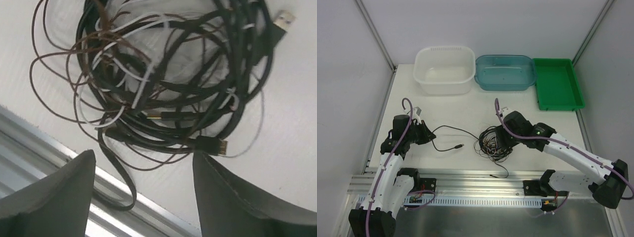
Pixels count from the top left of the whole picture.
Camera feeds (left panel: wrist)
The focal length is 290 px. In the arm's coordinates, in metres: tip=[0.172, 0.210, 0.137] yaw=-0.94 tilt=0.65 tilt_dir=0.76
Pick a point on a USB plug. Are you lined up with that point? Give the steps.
USB plug: at (284, 20)
Where the gripper would land if it went straight down: (159, 111)
Gap right in the picture ≈ 0.108 m
Gap up in the picture ≈ 0.078 m
Picture right, in the arm's axes = (cos(yaw), sin(yaw)) = (cos(-0.94), sin(-0.94)) = (0.590, -0.808)
Picture up, in the arm's axes = (-sin(yaw), cos(yaw)) = (0.808, 0.590)
Move = gap right · picture right + gap up · picture up = 0.108 · (0.590, -0.808) + 0.078 · (0.808, 0.590) = (0.127, -0.041) m
Goal = tip + move = (0.172, 0.210) + (0.127, -0.041) = (0.299, 0.169) m
Length of the move = √(0.127² + (-0.041)²) = 0.133 m
Lined up (within 0.02 m)? 0.133 ≥ 0.02, so no
